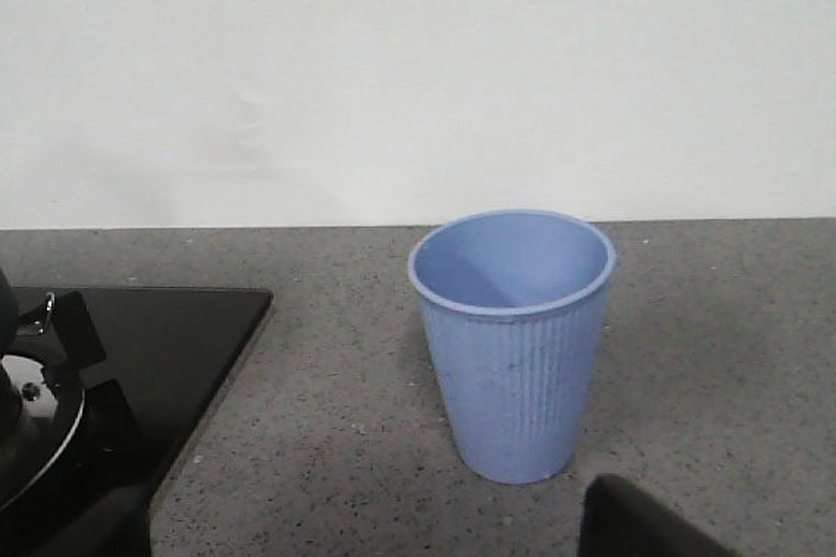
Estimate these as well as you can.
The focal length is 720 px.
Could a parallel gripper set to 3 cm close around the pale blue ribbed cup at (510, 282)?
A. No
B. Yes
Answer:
A
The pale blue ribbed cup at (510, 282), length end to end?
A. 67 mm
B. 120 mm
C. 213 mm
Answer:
B
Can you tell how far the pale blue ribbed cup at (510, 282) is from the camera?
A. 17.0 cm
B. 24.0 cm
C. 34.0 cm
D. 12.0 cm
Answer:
C
